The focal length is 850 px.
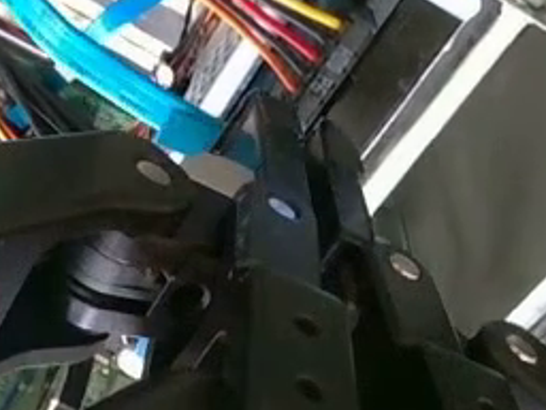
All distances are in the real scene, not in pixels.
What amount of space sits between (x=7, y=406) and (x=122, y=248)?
33.2 cm

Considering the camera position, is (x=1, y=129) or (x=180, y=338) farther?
(x=1, y=129)

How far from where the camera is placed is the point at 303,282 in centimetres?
10.2

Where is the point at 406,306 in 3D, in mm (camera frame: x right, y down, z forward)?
(19, 15, 123)

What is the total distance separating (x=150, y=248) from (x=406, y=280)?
42mm

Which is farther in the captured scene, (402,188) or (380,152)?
(402,188)

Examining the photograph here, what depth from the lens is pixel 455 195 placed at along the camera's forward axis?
0.951 feet

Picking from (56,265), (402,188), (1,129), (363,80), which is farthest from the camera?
(402,188)

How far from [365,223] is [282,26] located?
0.148 ft

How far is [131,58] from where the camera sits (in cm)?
31.7

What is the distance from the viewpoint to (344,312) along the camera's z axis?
0.101 metres

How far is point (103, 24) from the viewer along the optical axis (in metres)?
0.253

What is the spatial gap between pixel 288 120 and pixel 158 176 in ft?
0.154

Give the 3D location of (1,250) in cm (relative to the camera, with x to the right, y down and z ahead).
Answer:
(-3.0, 0.5, 9.1)

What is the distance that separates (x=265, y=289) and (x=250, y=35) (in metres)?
0.082

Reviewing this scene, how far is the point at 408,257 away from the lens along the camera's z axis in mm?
138

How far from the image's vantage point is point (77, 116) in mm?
276

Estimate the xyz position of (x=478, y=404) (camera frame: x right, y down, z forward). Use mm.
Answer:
(24, 23, 99)

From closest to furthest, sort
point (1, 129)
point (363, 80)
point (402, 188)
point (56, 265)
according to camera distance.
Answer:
1. point (56, 265)
2. point (363, 80)
3. point (1, 129)
4. point (402, 188)

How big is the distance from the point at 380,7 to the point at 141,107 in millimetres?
50

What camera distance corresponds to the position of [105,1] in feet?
1.041

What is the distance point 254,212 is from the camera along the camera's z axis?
118mm

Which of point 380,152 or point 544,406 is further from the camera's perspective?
point 380,152
